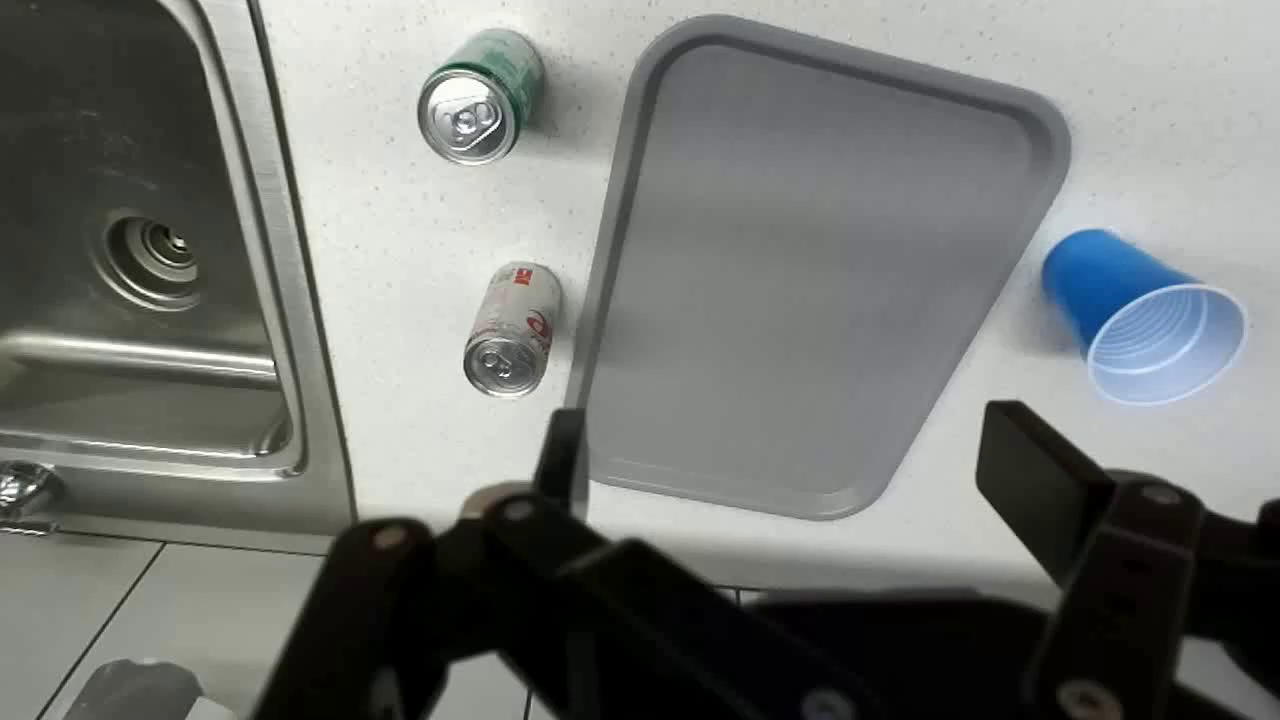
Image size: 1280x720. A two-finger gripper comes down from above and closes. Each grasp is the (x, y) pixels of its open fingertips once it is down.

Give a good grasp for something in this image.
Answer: [[458, 325], [562, 357]]

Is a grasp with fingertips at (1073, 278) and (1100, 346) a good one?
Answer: Yes

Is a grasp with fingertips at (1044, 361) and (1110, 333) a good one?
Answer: Yes

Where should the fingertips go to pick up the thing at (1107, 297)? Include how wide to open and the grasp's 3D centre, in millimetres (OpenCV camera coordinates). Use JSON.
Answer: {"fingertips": [[1050, 333], [1184, 248]], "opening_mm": 90, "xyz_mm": [305, -38, 476]}

